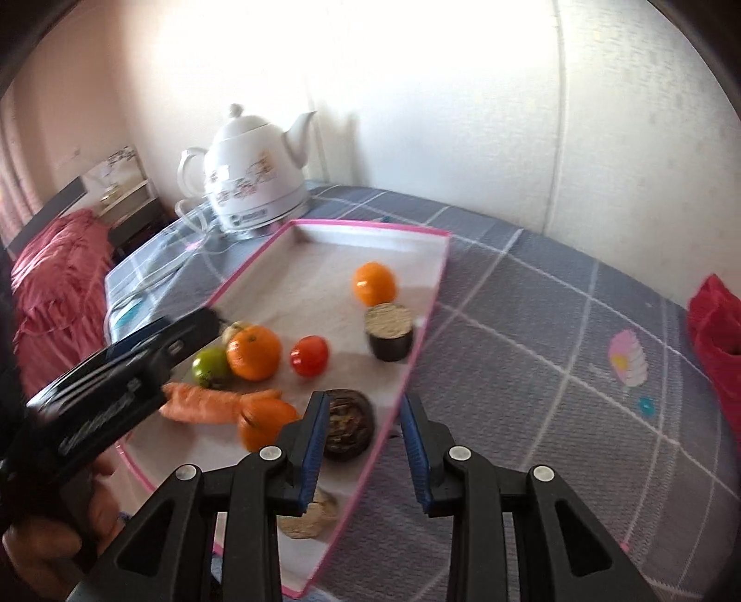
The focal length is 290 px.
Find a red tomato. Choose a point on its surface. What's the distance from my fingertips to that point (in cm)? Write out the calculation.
Where the fingertips would meet: at (366, 401), depth ≈ 12.9 cm
Red tomato: at (310, 354), depth ≈ 18.9 cm
Forward = object depth − fingertip depth = 18.9 − 12.9 = 6.0 cm
Right of the fingertips ≈ -3.7 cm
Down from the fingertips ≈ -1.6 cm
Total distance = √(forward² + right² + down²) = √(6.0² + (-3.7)² + (-1.6)²) = 7.2 cm
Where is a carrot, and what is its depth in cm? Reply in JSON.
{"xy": [189, 402], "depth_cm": 16.8}
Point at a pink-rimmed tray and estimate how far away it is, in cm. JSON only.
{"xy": [294, 289], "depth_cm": 27.6}
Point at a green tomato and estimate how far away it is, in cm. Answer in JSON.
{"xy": [212, 371], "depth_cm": 18.7}
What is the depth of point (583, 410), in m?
0.150
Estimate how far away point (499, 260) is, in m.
0.266
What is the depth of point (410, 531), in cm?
12.6
